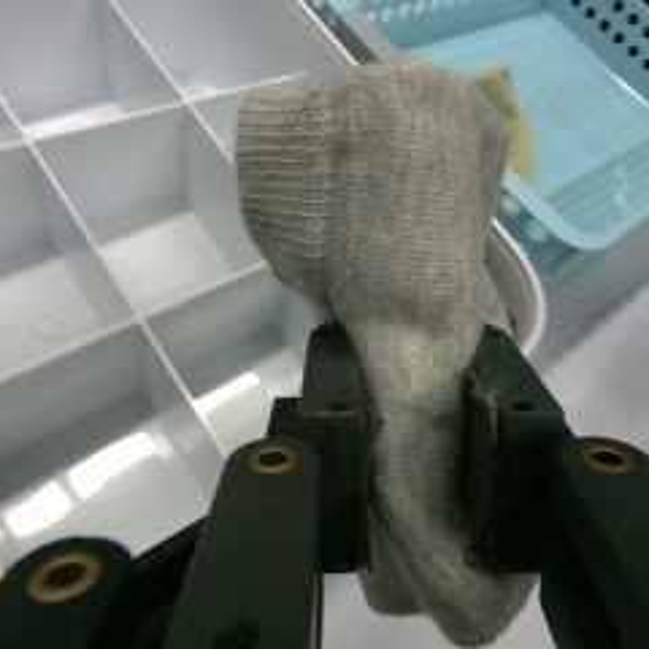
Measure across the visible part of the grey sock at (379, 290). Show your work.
Real size: about 8.4 cm
Opposite edges: (366, 65), (400, 616)
Apparent size = sqrt((400 - 366)^2 + (616 - 65)^2) = 552 px
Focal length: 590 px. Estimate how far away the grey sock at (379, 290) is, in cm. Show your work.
Depth = focal length * real size / apparent size = 590 * 8.4 / 552 = 9.0 cm
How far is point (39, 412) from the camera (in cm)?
19.1
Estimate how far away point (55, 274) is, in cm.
23.8
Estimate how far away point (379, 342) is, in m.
0.09
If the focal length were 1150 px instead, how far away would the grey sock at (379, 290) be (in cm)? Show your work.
Depth = focal length * real size / apparent size = 1150 * 8.4 / 552 = 17.5 cm
